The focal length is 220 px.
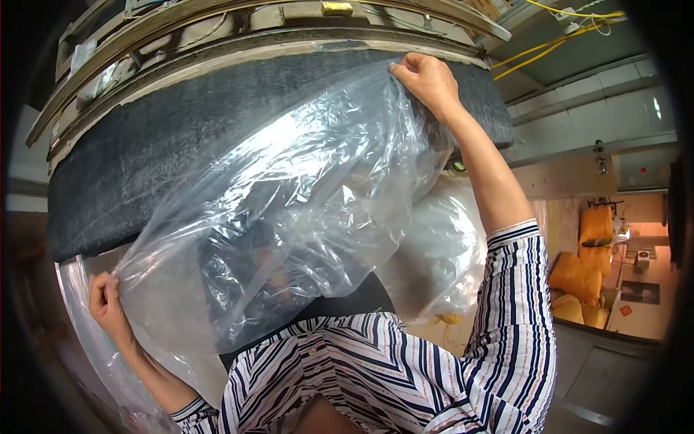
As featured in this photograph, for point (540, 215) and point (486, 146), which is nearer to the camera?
point (486, 146)

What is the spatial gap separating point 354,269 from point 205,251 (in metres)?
0.296

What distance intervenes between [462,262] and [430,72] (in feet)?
2.202

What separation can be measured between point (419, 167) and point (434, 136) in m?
0.057

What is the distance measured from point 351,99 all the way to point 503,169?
23.3 cm

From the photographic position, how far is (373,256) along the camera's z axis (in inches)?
15.73

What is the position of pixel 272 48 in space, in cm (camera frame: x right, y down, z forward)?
(-11.2, -25.0, 25.6)

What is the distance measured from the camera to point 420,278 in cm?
79.3

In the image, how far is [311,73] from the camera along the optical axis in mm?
275

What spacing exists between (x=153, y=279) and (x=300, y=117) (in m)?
0.598

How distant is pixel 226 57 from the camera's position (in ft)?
0.785

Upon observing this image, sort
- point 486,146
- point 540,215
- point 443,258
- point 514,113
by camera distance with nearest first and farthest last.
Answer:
point 486,146
point 443,258
point 514,113
point 540,215

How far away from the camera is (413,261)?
841mm

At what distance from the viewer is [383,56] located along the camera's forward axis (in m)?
0.303

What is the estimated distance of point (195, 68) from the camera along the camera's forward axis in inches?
8.80

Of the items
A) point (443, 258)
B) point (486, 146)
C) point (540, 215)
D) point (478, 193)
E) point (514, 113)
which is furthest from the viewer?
point (540, 215)

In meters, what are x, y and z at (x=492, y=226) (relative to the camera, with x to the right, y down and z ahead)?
(0.207, 0.019, 0.267)

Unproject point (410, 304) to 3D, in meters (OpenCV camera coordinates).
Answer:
(0.253, 0.362, 0.800)

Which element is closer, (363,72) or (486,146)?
(486,146)

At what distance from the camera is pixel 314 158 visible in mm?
273

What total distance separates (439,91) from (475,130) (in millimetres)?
72

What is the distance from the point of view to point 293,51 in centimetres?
26.6
